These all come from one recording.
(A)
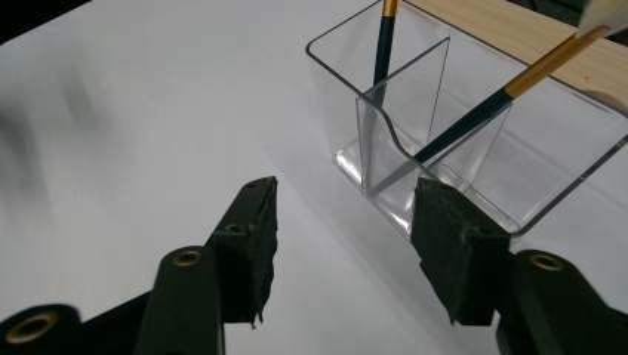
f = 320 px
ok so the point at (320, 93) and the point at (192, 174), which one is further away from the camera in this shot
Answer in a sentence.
The point at (192, 174) is farther.
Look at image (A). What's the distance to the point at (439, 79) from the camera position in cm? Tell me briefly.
Roughly 17.9 centimeters.
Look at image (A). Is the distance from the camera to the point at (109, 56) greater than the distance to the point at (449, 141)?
Yes.
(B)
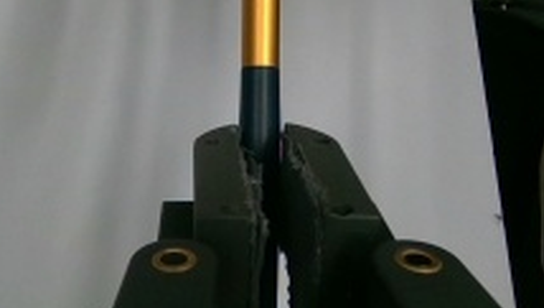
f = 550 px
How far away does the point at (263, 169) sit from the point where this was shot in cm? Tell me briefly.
9.3 centimeters or so.
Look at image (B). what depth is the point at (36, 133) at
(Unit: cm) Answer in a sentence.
The point at (36, 133) sits about 20.2 centimeters away.
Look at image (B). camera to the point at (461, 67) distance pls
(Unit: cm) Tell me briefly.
Estimated at 23.6 centimeters.
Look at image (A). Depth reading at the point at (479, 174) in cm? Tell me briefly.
22.0 centimeters, roughly.
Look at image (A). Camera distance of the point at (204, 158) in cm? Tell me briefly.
26.9 centimeters or so.
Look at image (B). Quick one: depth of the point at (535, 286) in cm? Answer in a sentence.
Its depth is about 30.4 centimeters.
